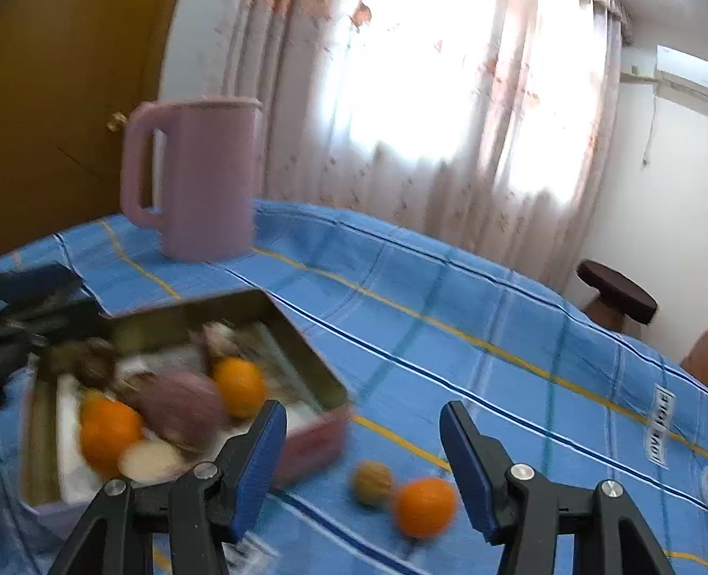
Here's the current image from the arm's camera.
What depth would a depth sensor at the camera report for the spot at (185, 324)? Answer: It's 24.0 cm away.
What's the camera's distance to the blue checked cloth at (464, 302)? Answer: The camera is 34.2 cm from the blue checked cloth at (464, 302).
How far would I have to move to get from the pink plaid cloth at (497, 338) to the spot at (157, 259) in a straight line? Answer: I can't see the pink plaid cloth here.
